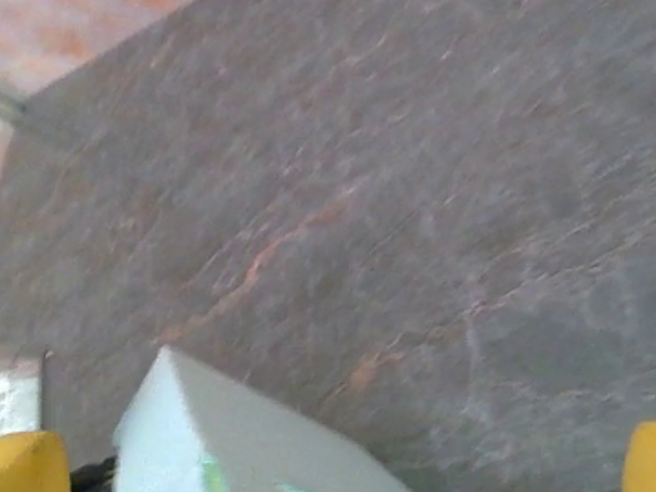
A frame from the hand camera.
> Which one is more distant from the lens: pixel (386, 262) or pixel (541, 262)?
pixel (386, 262)
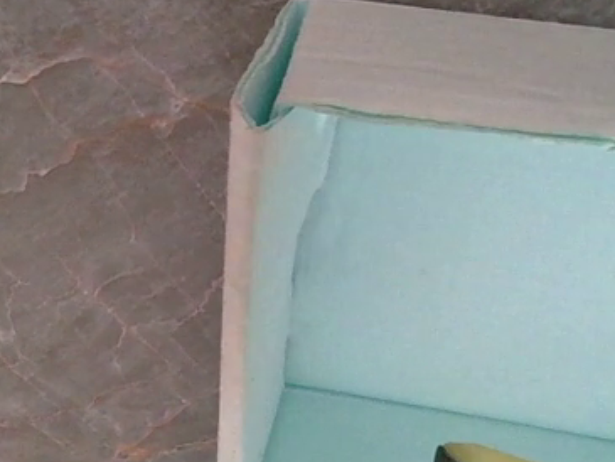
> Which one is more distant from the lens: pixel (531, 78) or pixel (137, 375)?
pixel (137, 375)
